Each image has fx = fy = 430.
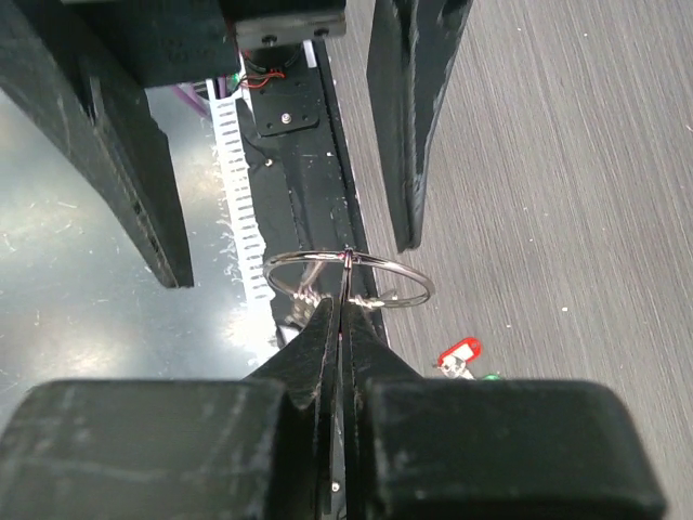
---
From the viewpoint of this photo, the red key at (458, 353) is 44 centimeters away.
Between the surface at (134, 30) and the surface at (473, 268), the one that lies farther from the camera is the surface at (473, 268).
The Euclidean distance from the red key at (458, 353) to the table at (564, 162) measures 23 centimeters.
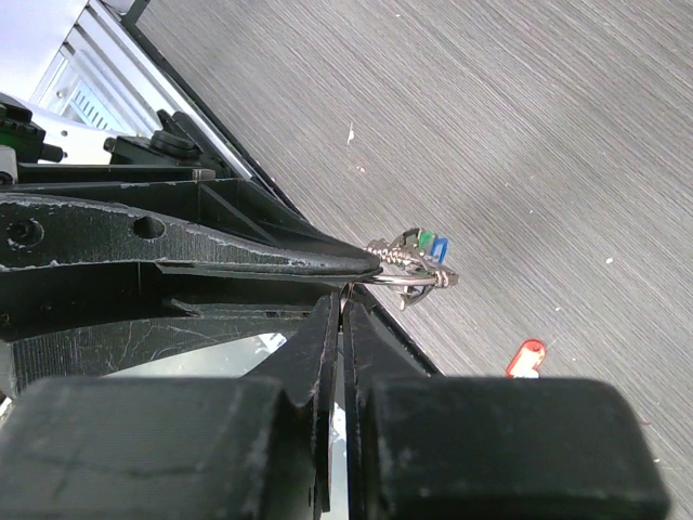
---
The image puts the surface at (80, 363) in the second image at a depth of 14 centimeters.
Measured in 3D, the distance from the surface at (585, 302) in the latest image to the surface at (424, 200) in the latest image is 18 centimeters.
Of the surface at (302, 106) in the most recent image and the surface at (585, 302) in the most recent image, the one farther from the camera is the surface at (302, 106) in the most recent image.
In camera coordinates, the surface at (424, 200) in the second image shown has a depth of 43 centimeters.
